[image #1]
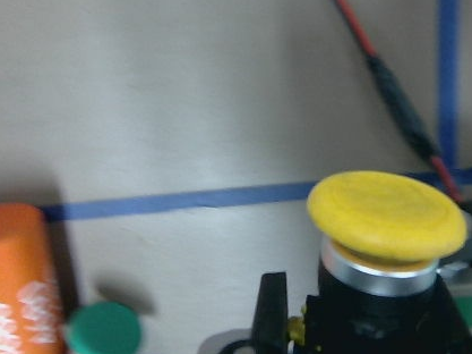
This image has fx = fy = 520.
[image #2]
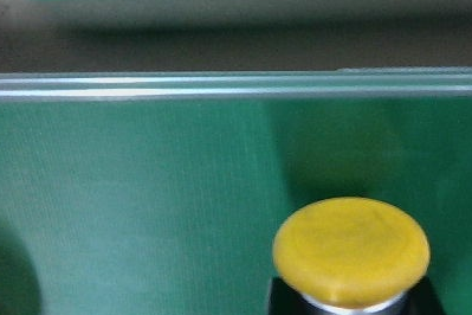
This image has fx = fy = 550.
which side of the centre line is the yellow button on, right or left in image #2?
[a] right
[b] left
a
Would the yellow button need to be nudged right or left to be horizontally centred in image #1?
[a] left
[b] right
a
